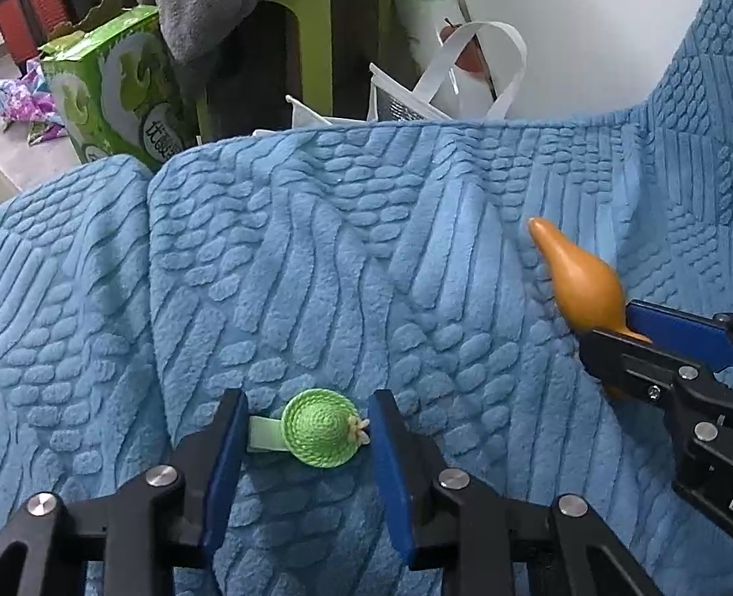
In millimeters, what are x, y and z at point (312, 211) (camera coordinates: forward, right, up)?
(159, -21, 35)

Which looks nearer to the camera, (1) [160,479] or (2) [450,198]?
(1) [160,479]

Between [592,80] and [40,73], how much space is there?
1.271m

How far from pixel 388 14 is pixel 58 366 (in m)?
0.641

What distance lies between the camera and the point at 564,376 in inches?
5.66

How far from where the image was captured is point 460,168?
18.8cm

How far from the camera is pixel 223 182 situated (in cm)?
16.6

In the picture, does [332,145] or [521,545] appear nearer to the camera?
[521,545]

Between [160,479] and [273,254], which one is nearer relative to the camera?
[160,479]

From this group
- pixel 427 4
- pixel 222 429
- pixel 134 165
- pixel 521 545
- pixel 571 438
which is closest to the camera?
pixel 521 545

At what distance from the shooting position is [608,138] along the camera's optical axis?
0.812 ft

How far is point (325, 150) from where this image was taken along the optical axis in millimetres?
185

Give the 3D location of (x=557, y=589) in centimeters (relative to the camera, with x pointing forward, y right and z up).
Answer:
(5.4, 3.7, -5.1)

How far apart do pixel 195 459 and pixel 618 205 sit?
0.790ft

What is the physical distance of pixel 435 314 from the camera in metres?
0.150

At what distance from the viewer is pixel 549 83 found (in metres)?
0.439

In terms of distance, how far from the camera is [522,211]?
0.189 metres

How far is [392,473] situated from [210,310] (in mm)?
87

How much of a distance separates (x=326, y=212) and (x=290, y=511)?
0.111 m

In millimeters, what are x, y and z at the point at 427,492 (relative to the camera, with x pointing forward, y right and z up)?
(78, 14, -40)

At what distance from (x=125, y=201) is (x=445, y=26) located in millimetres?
524

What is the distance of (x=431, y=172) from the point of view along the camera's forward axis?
191 mm

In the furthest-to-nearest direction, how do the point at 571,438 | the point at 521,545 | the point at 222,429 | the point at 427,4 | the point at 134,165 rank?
the point at 427,4, the point at 134,165, the point at 571,438, the point at 222,429, the point at 521,545
